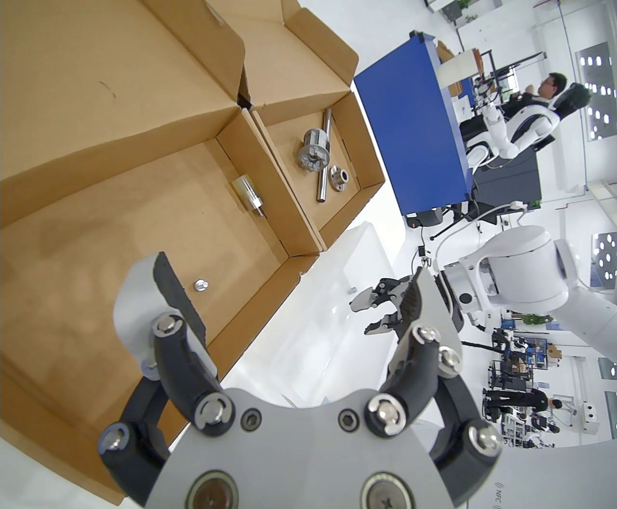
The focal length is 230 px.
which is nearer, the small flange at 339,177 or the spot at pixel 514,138 The small flange at 339,177
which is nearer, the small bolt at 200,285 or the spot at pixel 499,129 The small bolt at 200,285
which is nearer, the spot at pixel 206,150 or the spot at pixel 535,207 The spot at pixel 206,150
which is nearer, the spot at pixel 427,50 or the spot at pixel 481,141 The spot at pixel 427,50
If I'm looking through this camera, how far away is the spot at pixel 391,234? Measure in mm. 693mm
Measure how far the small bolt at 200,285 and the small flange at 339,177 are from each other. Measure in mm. 363mm
